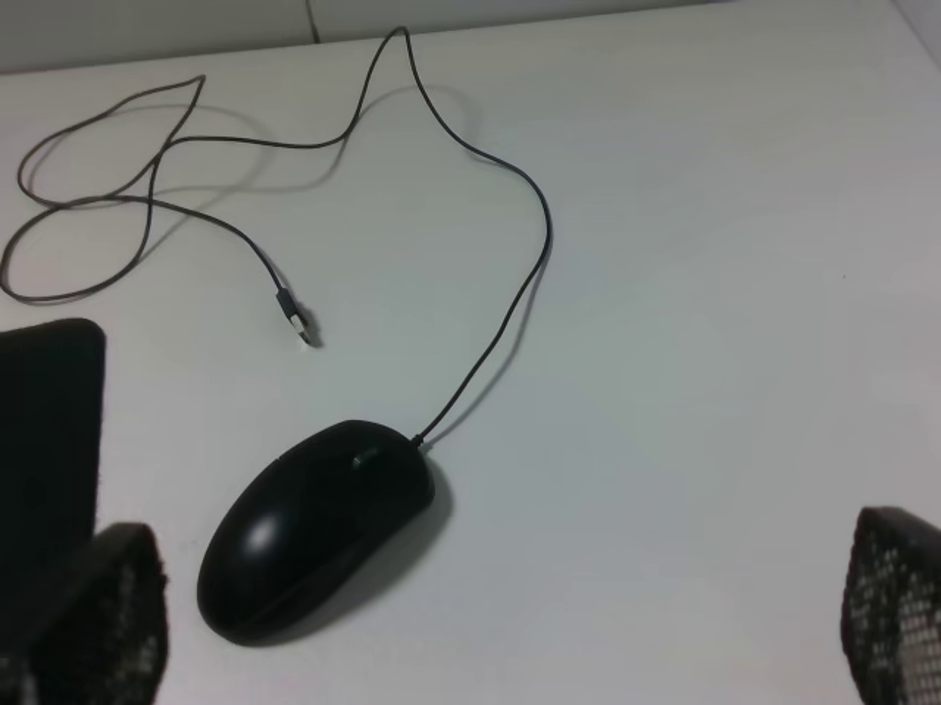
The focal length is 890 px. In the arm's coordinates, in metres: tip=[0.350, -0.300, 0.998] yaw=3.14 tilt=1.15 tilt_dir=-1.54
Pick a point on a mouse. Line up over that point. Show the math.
Mouse: at (318, 529)
Where the gripper would land: below the picture
Gap right in the picture ≈ -0.073 m
Gap up in the picture ≈ 0.140 m
Picture right, in the arm's axes = (cos(yaw), sin(yaw)) = (cos(3.14), sin(3.14)) = (-1.000, 0.002)
Picture up, in the arm's axes = (-sin(yaw), cos(yaw)) = (-0.002, -1.000)
Move = gap right * picture right + gap up * picture up = -0.073 * (-1.000, 0.002) + 0.140 * (-0.002, -1.000) = (0.073, -0.140) m
New position = tip + move = (0.350, -0.300) + (0.073, -0.140) = (0.423, -0.440) m
Distance to move = sqrt(0.073^2 + (-0.140)^2) = 0.158 m
Lined up before moving (within 0.02 m)? 0.158 >= 0.02, so no
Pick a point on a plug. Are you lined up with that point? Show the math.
Plug: at (299, 320)
Where the gripper would land: below the picture
Gap right in the picture ≈ -0.098 m
Gap up in the picture ≈ 0.277 m
Picture right, in the arm's axes = (cos(yaw), sin(yaw)) = (cos(3.14), sin(3.14)) = (-1.000, 0.002)
Picture up, in the arm's axes = (-sin(yaw), cos(yaw)) = (-0.002, -1.000)
Move = gap right * picture right + gap up * picture up = -0.098 * (-1.000, 0.002) + 0.277 * (-0.002, -1.000) = (0.097, -0.277) m
New position = tip + move = (0.350, -0.300) + (0.097, -0.277) = (0.447, -0.577) m
Distance to move = sqrt(0.097^2 + (-0.277)^2) = 0.293 m
Lined up (within 0.02 m)? 0.293 >= 0.02, so no
